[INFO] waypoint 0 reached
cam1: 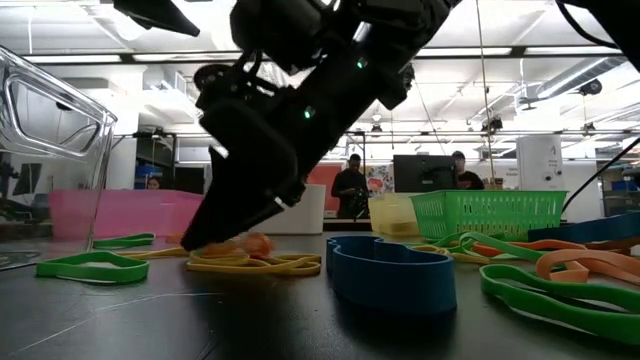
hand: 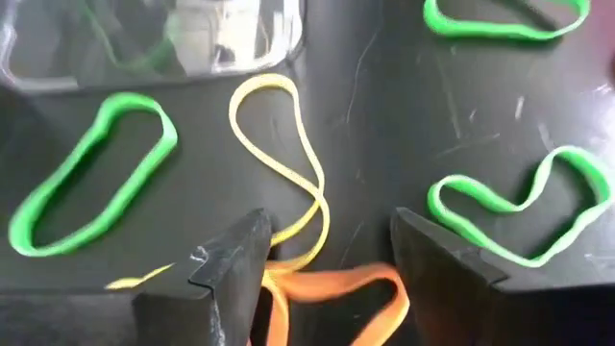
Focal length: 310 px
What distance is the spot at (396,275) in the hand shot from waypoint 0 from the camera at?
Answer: 4 inches
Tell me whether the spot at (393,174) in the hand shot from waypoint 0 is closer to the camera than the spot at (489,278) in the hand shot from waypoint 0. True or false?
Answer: False
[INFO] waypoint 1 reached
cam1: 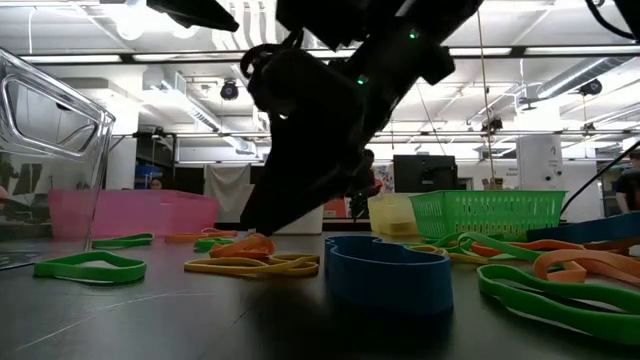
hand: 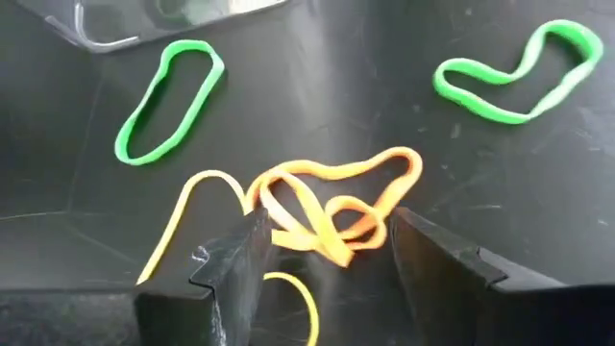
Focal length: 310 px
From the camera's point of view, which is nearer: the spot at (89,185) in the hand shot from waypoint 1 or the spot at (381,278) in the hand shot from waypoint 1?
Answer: The spot at (381,278) in the hand shot from waypoint 1
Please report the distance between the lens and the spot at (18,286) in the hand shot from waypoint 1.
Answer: 6 inches
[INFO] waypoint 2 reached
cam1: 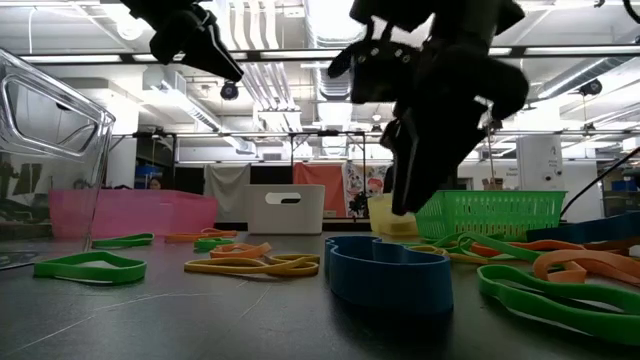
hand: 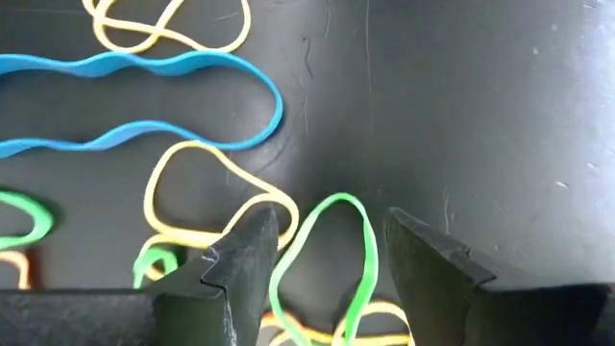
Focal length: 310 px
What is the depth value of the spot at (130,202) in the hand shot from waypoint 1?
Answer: 6 inches
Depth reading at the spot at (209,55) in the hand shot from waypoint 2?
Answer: 5 inches
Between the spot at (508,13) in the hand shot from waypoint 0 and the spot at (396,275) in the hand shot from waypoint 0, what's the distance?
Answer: 5 inches
